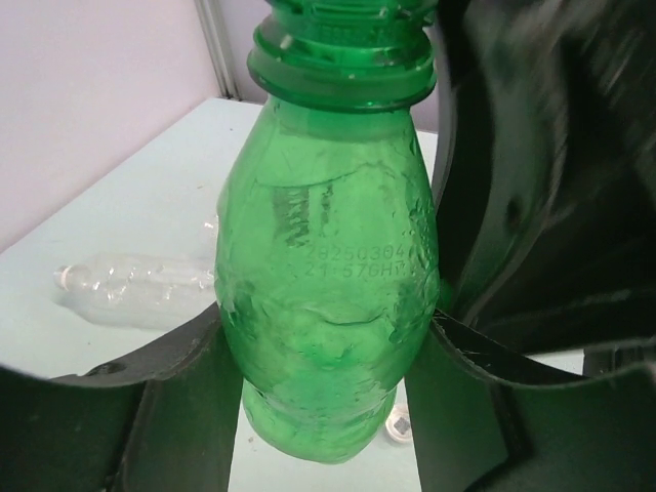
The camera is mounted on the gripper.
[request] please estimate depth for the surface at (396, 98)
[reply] about 7.2 centimeters
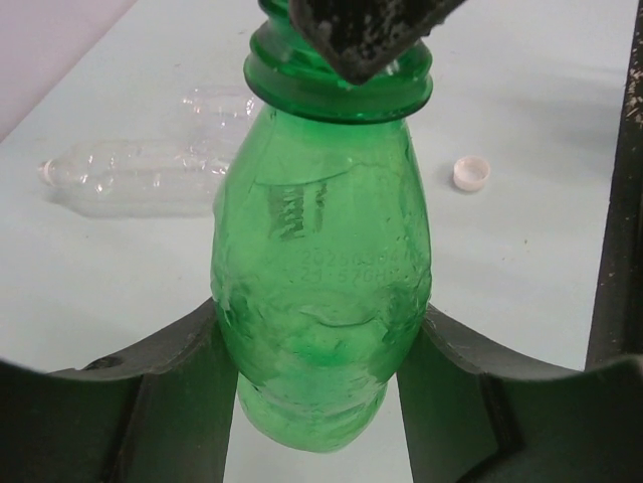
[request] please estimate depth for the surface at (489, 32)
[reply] about 45.3 centimeters
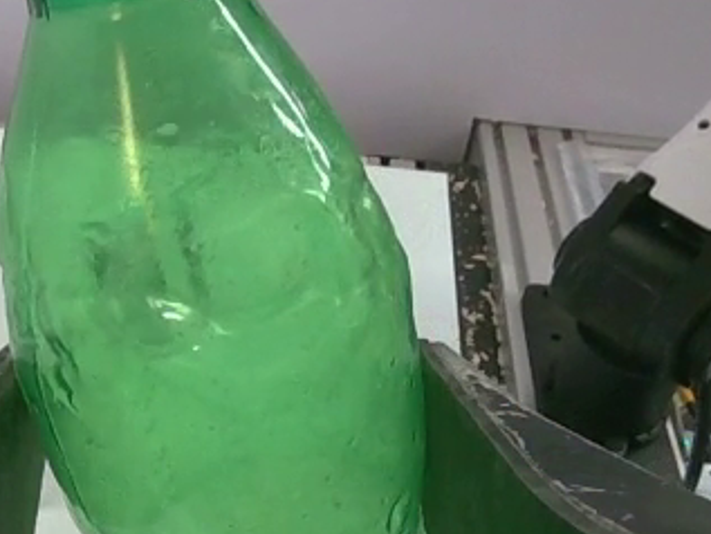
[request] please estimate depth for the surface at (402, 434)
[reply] about 12.9 centimeters
